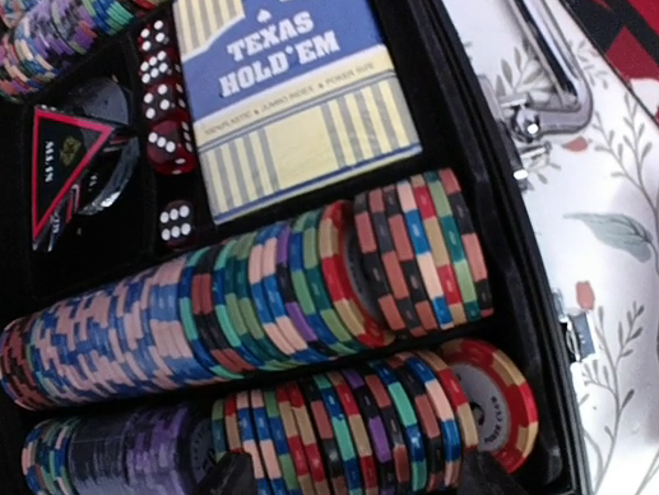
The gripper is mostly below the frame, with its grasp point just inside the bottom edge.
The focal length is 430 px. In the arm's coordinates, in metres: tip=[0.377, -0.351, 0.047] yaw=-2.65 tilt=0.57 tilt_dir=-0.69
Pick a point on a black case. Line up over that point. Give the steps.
Black case: at (4, 281)
Where the gripper would land: (360, 468)
Error right in the picture ≈ -0.151 m
Error up in the picture ≈ 0.044 m
Picture right, in the arm's axes = (cos(yaw), sin(yaw)) = (cos(-2.65), sin(-2.65)) = (-0.882, -0.472)
Picture up, in the arm's axes = (-sin(yaw), cos(yaw)) = (0.472, -0.882)
Move = error right × picture right + error up × picture up = -0.151 × (-0.882, -0.472) + 0.044 × (0.472, -0.882) = (0.154, 0.032) m
New position = tip + move = (0.377, -0.351) + (0.154, 0.032) = (0.531, -0.319) m
Length of the move = √(0.154² + 0.032²) = 0.157 m
Already lined up (within 0.02 m)? 0.157 ≥ 0.02, so no
